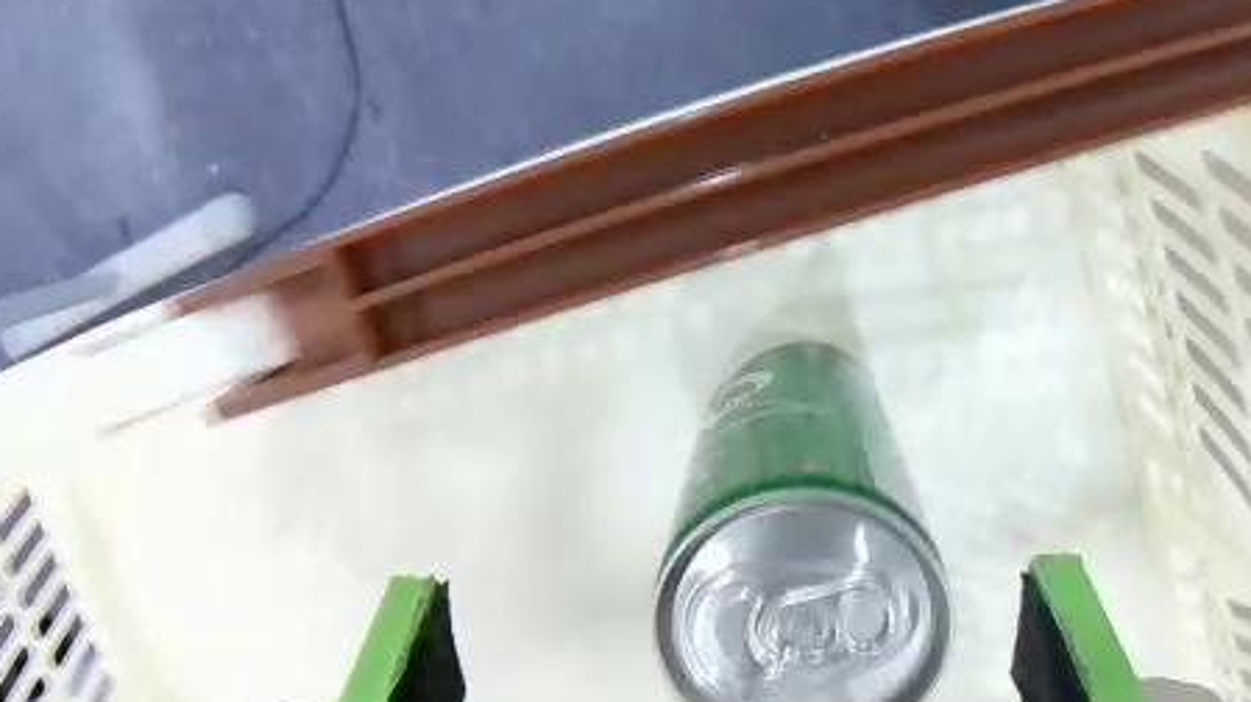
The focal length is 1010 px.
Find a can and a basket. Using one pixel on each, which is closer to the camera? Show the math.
Can: pixel (801, 589), depth ≈ 16.4 cm
Basket: pixel (1238, 349), depth ≈ 19.9 cm
Depths: 16.4 < 19.9
Closer to the camera: can
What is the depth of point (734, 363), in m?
0.290
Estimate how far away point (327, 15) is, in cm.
109.6
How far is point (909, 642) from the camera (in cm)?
16.6
